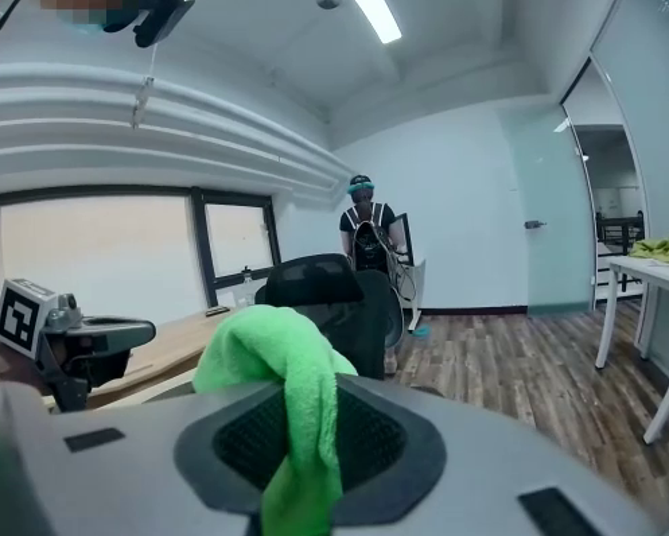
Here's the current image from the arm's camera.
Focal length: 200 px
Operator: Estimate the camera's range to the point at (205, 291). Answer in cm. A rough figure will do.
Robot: about 153 centimeters
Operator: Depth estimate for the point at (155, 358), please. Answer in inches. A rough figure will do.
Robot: about 20 inches
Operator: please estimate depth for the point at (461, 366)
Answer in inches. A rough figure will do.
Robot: about 54 inches
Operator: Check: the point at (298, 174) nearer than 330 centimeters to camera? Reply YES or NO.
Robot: YES
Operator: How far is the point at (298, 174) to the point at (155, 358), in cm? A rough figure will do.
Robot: about 222 centimeters
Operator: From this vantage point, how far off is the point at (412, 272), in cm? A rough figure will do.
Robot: about 232 centimeters
